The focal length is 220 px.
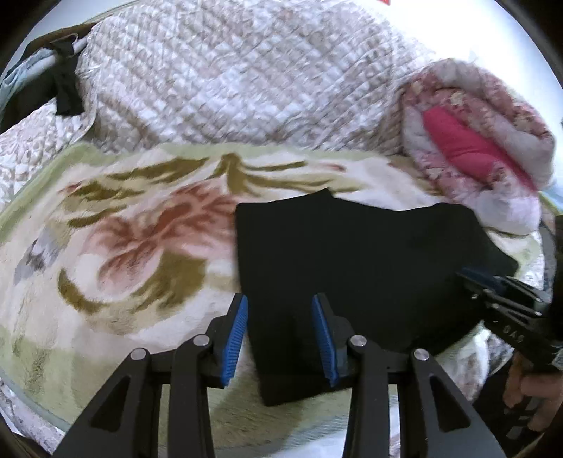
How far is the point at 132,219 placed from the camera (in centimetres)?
23.4

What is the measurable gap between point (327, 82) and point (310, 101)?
6.8cm

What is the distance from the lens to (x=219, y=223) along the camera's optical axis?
0.230 meters

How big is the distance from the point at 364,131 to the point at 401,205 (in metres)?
0.290

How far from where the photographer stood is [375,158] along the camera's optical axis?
17.78 inches

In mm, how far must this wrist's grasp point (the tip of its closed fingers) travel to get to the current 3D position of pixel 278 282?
41

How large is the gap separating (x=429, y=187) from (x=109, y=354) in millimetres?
618

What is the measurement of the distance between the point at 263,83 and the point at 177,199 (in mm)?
353

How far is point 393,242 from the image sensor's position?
0.642 feet

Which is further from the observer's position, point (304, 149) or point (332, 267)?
point (304, 149)

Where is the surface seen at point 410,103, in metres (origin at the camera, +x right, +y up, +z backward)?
(0.374, 0.392, -0.431)

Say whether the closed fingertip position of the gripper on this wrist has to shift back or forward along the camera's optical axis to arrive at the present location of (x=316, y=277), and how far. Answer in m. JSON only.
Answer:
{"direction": "forward", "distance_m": 0.045}

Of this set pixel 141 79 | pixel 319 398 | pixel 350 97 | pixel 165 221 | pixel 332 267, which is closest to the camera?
pixel 319 398

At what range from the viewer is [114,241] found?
0.201m

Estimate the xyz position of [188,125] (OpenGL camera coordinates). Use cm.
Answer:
(-20.0, 25.9, -40.0)

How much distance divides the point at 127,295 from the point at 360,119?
0.605m

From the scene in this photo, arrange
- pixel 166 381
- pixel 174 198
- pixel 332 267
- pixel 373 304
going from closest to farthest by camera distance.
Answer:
pixel 166 381 → pixel 373 304 → pixel 332 267 → pixel 174 198

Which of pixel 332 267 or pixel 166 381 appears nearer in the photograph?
pixel 166 381

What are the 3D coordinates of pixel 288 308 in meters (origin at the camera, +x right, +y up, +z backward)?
(0.007, -0.049, -0.155)

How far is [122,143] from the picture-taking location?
0.375 meters

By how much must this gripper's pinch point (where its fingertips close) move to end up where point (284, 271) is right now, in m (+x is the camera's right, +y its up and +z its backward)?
(0.006, 0.010, -0.049)

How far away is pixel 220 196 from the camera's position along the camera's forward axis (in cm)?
27.5

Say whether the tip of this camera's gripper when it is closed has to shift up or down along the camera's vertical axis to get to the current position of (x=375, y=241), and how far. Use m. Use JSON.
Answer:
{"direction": "up", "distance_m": 0.035}

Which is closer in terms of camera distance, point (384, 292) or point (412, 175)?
point (384, 292)

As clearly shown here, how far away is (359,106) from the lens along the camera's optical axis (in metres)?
0.462

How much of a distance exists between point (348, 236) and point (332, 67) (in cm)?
43.9

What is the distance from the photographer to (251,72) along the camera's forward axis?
383mm
